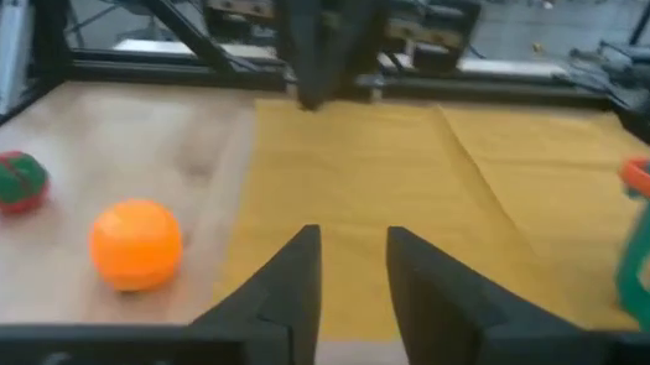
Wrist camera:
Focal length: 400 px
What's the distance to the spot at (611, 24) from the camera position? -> 154.9 in, roughly.
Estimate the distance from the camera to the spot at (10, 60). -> Roughly 16.7 in.
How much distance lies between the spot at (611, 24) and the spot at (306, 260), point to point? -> Looks like 195.6 in.
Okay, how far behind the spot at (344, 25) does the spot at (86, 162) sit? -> Depth difference is 3.9 in.
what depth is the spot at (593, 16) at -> That's 158.4 in.
